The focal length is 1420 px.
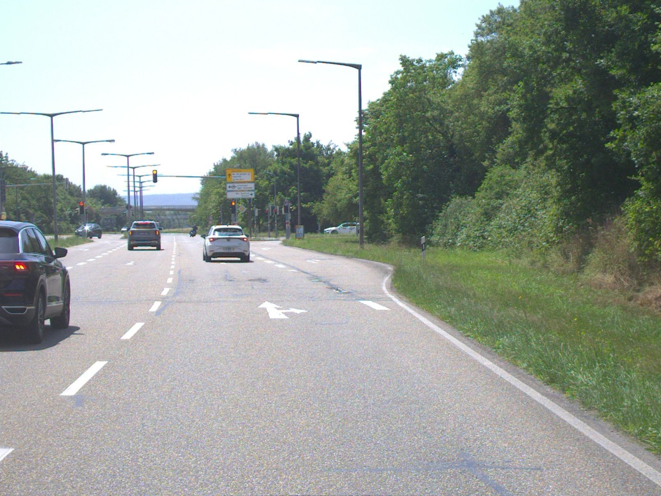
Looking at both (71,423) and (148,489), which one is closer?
(148,489)

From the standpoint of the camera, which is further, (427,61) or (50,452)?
(427,61)

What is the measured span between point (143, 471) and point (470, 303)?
13.7m

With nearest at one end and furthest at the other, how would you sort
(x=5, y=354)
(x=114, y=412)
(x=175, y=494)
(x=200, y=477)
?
(x=175, y=494) → (x=200, y=477) → (x=114, y=412) → (x=5, y=354)

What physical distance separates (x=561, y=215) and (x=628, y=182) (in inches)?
186

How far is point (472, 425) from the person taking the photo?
414 inches

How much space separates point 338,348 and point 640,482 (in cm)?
875

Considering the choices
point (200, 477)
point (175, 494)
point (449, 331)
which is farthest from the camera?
point (449, 331)

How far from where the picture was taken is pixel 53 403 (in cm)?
1168

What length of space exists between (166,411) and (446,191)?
6413cm

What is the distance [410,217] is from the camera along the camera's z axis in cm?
7807

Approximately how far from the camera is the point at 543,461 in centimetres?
891

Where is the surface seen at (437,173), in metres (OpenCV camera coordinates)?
(5.90, -4.11, 78.52)

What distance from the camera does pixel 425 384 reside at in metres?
13.1

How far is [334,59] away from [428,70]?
14583 millimetres

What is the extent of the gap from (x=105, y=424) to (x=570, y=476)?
3798 millimetres

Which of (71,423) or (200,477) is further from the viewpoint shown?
(71,423)

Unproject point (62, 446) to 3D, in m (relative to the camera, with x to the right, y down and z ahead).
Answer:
(-1.81, 1.33, 9.58)

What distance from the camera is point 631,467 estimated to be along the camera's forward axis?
8.65 meters

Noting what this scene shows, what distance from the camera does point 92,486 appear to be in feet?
26.7

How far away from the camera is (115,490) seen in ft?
26.4

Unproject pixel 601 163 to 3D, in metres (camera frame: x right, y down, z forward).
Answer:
(7.42, -2.29, 38.93)

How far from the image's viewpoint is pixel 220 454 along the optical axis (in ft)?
30.1
